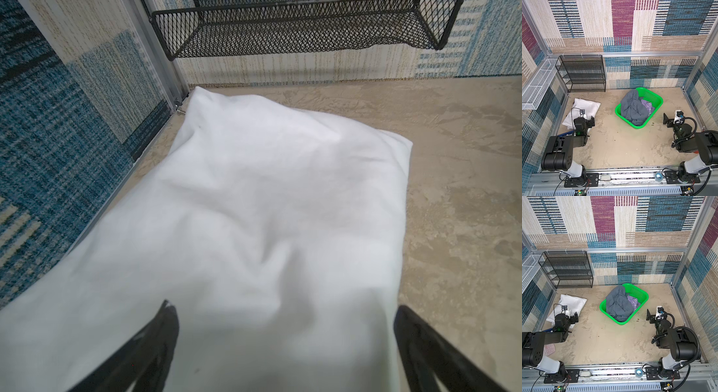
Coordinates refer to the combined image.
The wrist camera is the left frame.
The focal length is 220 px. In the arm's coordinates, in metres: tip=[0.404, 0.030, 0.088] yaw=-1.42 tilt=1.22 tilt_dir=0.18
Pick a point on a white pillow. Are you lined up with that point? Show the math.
White pillow: pixel (255, 203)
Where the gripper would land if lowered straight down: (285, 324)
Gap right in the picture ~ -0.020 m
Gap up in the picture ~ 0.070 m
Picture right, in the arm's axes = (cos(yaw), sin(yaw)) = (cos(-1.42), sin(-1.42)) = (0.150, -0.989)
Picture up, in the arm's axes = (-sin(yaw), cos(yaw)) = (0.989, 0.150)
Move = gap right * picture right + gap up * picture up = -0.020 * (0.150, -0.989) + 0.070 * (0.989, 0.150) = (0.066, 0.030) m
Target = tip + move = (0.404, 0.030) + (0.066, 0.030) = (0.470, 0.060) m
Length of the move = sqrt(0.066**2 + 0.030**2) = 0.072 m
Lined up (within 0.02 m)? 0.072 >= 0.02, so no
